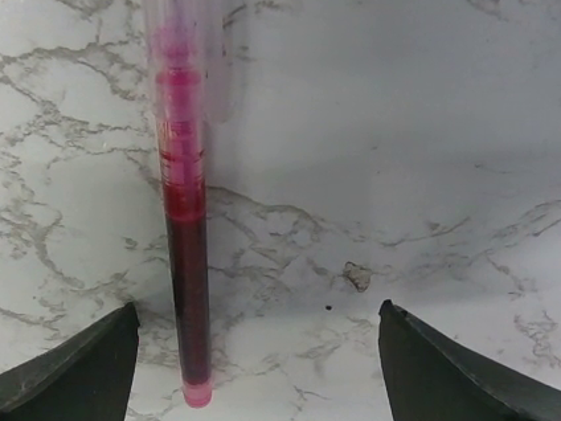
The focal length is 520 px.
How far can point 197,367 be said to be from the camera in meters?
0.15

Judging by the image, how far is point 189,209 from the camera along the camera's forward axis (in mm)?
118

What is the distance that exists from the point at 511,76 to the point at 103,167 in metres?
0.10

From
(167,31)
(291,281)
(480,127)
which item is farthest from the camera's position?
(291,281)

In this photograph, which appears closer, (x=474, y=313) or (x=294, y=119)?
(x=294, y=119)

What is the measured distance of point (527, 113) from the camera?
12.6 cm

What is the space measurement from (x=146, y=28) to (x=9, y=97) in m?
0.03

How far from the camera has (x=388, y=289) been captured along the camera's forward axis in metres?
0.15

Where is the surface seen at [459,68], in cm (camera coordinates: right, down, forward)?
(3.9, -3.1, 11.7)

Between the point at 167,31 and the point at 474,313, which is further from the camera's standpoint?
the point at 474,313

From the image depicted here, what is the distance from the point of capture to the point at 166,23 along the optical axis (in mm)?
100

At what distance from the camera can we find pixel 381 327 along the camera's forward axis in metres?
0.15

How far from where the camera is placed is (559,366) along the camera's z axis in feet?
0.63

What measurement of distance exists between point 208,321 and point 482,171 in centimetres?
8.3

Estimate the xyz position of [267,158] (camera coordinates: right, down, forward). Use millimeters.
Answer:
(-3, -12, 124)

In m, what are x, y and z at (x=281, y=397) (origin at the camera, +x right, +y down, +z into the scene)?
(0.000, 0.067, 0.181)

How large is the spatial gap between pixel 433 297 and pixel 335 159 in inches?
2.42

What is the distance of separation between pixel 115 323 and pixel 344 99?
78 millimetres

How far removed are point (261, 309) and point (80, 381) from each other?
63mm

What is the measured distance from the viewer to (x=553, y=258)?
0.513 feet

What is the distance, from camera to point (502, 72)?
0.12 meters

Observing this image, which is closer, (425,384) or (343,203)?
(425,384)

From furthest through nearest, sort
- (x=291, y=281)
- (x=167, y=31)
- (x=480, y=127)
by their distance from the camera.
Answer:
(x=291, y=281), (x=480, y=127), (x=167, y=31)
